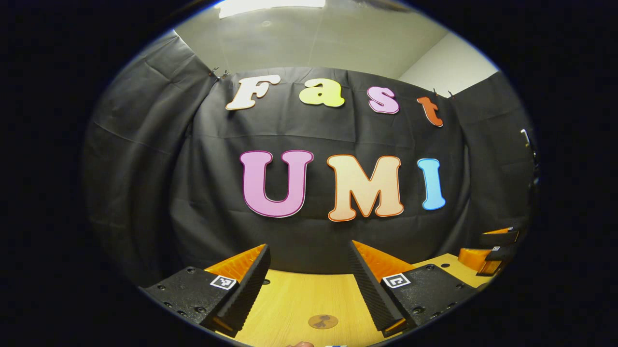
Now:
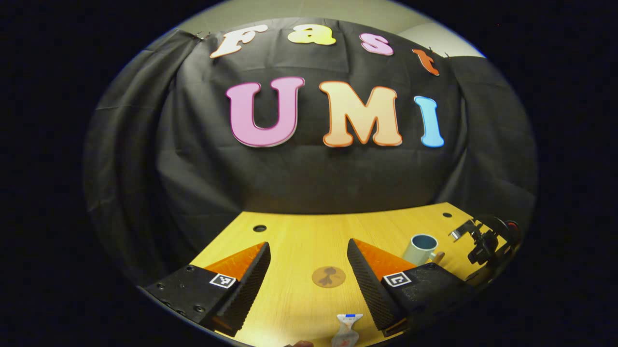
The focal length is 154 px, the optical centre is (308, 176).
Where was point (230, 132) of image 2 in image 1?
[242, 198]
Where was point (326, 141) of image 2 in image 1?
[331, 217]
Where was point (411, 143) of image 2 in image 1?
[412, 210]
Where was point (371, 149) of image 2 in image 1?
[373, 220]
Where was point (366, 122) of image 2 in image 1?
[370, 196]
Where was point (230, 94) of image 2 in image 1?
[243, 159]
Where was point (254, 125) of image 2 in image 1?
[265, 196]
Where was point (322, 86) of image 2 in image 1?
[330, 160]
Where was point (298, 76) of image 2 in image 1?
[307, 151]
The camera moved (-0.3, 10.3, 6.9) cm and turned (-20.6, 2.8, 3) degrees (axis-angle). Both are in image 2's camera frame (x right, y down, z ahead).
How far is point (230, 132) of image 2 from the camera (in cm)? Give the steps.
Same point in image 1: (242, 198)
Lens distortion: too large to triangulate
Depth ≈ 55.7 cm
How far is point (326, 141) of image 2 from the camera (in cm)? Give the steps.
Same point in image 1: (331, 217)
Lens distortion: too large to triangulate
Depth ≈ 58.3 cm
